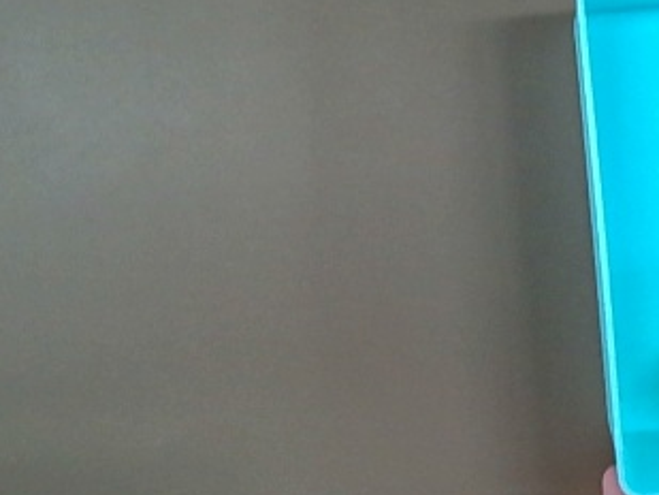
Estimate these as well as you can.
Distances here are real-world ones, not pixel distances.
Prompt: How much is the distance from the point at [497, 69] to the point at [222, 295]? Tell me briefly.
Response: About 25.5 centimetres apart.

Prompt: How far is the point at [222, 295] from me, looking through this camera? Tell me briefly.
Response: The camera is 61.6 centimetres from the point at [222, 295].

Prompt: How far does the camera sit from the point at [593, 154]? Tell me briefly.
Response: Maybe 48.5 centimetres.

Prompt: Give the depth of the point at [483, 171] relative to the camera. Tell me briefly.
Response: It's 57.5 centimetres away.

Prompt: How far off is the point at [280, 208] from whoever took this picture? Tell me briefly.
Response: The depth is 60.4 centimetres.

